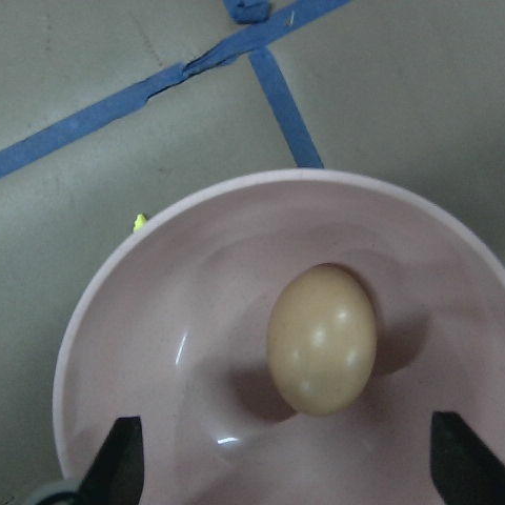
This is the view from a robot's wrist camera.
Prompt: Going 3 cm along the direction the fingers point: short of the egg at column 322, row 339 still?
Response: Nope.

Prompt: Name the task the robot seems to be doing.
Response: picking up or placing an egg

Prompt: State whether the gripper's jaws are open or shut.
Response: open

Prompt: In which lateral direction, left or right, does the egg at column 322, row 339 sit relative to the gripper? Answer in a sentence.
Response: To bring the tool in line with the egg at column 322, row 339, nudge it right.

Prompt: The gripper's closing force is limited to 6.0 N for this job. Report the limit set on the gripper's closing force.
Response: The gripper's closing force is limited to 6.0 N.

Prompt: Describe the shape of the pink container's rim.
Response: The pink container's rim is round.

